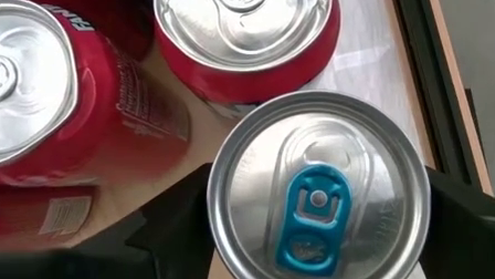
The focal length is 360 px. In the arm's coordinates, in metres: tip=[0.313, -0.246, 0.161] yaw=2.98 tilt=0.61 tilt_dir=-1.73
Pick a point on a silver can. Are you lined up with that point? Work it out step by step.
Silver can: at (320, 185)
Spot straight below the gripper: (309, 186)
Offset right in the image ≈ 0.000 m
Offset up in the image ≈ -0.002 m
Image right, in the arm's axes = (cos(yaw), sin(yaw)) = (cos(2.98), sin(2.98)) = (-0.987, 0.161)
Image up, in the arm's axes = (-sin(yaw), cos(yaw)) = (-0.161, -0.987)
Move = offset right × image right + offset up × image up = 0.000 × (-0.987, 0.161) + (-0.002) × (-0.161, -0.987) = (0.000, 0.002) m
Goal = tip + move = (0.313, -0.246) + (0.000, 0.002) = (0.313, -0.244) m
Length of the move = √(0.000² + 0.002²) = 0.002 m
Lined up (within 0.02 m)? 0.002 < 0.02, so yes
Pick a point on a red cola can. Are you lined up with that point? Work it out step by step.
Red cola can: at (48, 114)
Spot straight below the gripper: (309, 186)
Offset right in the image ≈ -0.081 m
Offset up in the image ≈ 0.021 m
Image right, in the arm's axes = (cos(yaw), sin(yaw)) = (cos(2.98), sin(2.98)) = (-0.987, 0.161)
Image up, in the arm's axes = (-sin(yaw), cos(yaw)) = (-0.161, -0.987)
Move = offset right × image right + offset up × image up = -0.081 × (-0.987, 0.161) + 0.021 × (-0.161, -0.987) = (0.077, -0.034) m
Goal = tip + move = (0.313, -0.246) + (0.077, -0.034) = (0.390, -0.280) m
Length of the move = √(0.077² + (-0.034)²) = 0.084 m
Lined up (within 0.02 m)? 0.084 ≥ 0.02, so no
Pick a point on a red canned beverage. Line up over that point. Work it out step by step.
Red canned beverage: at (246, 3)
Spot straight below the gripper: (309, 186)
Offset right in the image ≈ -0.019 m
Offset up in the image ≈ 0.054 m
Image right, in the arm's axes = (cos(yaw), sin(yaw)) = (cos(2.98), sin(2.98)) = (-0.987, 0.161)
Image up, in the arm's axes = (-sin(yaw), cos(yaw)) = (-0.161, -0.987)
Move = offset right × image right + offset up × image up = -0.019 × (-0.987, 0.161) + 0.054 × (-0.161, -0.987) = (0.010, -0.056) m
Goal = tip + move = (0.313, -0.246) + (0.010, -0.056) = (0.323, -0.302) m
Length of the move = √(0.010² + (-0.056)²) = 0.057 m
Already lined up (within 0.02 m)? 0.057 ≥ 0.02, so no
